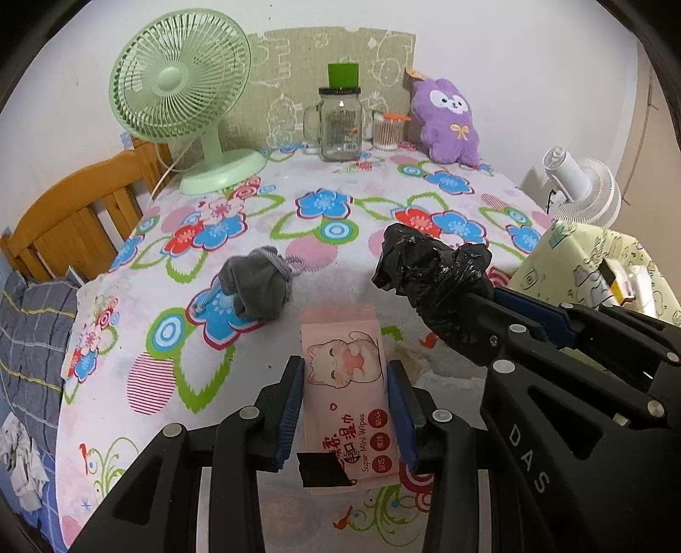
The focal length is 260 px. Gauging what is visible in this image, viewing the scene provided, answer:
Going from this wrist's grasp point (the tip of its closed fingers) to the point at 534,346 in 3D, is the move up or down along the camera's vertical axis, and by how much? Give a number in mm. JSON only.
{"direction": "up", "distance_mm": 18}

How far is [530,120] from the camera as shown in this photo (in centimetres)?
47.9

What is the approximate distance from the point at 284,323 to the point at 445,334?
125 millimetres

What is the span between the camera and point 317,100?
1.433 feet

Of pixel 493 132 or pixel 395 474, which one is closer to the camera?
pixel 395 474

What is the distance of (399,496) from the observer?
12.3 cm

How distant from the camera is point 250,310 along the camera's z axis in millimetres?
188

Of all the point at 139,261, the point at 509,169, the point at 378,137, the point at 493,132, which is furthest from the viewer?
the point at 509,169

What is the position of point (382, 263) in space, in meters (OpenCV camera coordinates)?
(0.024, -0.020, 0.157)

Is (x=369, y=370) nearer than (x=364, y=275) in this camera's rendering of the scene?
Yes

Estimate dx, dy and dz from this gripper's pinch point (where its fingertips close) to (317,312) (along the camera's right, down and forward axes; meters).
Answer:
(-0.013, -0.027, 0.005)

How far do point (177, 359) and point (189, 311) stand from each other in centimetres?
5.0

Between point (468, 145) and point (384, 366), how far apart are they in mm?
505

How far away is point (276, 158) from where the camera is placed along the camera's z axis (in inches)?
17.82

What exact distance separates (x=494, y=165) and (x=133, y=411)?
2.962 ft

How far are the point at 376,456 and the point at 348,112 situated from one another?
0.46 meters

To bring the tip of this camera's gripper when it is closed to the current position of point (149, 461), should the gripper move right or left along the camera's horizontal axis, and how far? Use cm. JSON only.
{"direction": "left", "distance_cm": 5.5}

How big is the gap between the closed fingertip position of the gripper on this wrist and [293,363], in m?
0.03

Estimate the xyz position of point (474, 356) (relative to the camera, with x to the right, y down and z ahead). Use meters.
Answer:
(0.071, 0.032, 0.127)

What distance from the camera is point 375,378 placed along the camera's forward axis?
0.376 ft

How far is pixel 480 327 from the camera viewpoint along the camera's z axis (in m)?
0.11

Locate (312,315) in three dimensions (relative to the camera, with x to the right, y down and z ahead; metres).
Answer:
(-0.016, 0.010, 0.134)

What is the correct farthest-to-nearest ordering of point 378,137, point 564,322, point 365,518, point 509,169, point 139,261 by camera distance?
point 509,169 > point 378,137 > point 139,261 > point 365,518 > point 564,322

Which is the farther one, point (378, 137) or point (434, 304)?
point (378, 137)

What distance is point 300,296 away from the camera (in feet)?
0.74

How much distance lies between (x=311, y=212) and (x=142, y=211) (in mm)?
541

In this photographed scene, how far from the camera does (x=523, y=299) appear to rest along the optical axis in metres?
0.11
